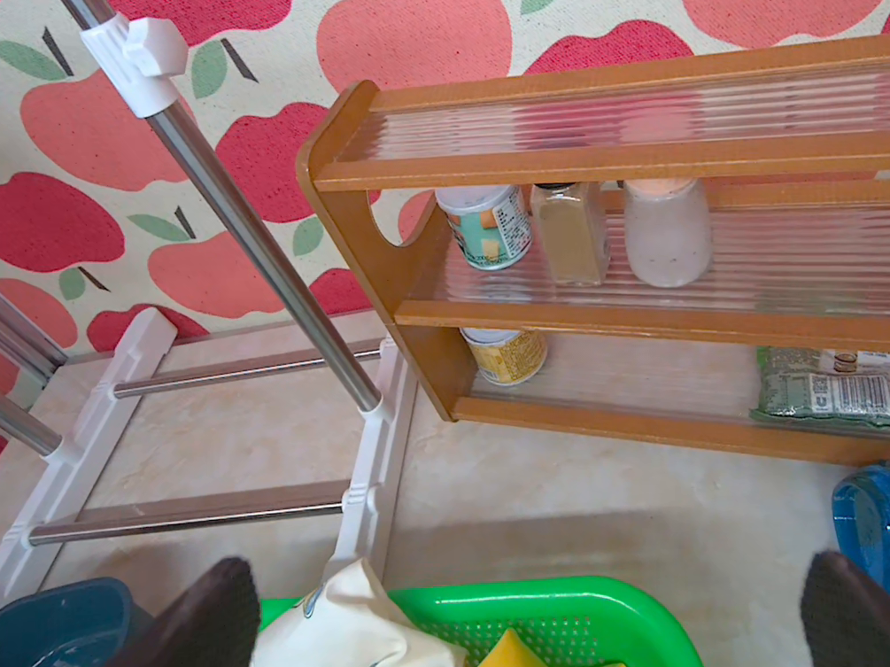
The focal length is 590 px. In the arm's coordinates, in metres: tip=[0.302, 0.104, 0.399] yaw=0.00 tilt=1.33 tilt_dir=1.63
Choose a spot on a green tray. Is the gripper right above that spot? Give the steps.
Green tray: pixel (585, 623)
Going straight down, the gripper lands: below the image
Gap right in the image ≈ -0.041 m
Gap up in the image ≈ 0.102 m
Image right, in the arm's axes = (cos(yaw), sin(yaw)) = (cos(0.00), sin(0.00)) = (1.000, 0.000)
Image up, in the arm's axes = (-sin(yaw), cos(yaw)) = (0.000, 1.000)
Move = gap right × image right + gap up × image up = -0.041 × (1.000, 0.000) + 0.102 × (0.000, 1.000) = (-0.041, 0.102) m
Target = tip + move = (0.302, 0.104) + (-0.041, 0.102) = (0.261, 0.206) m
Length of the move = √((-0.041)² + 0.102²) = 0.110 m
Lined up (within 0.02 m)? 0.110 ≥ 0.02, so no
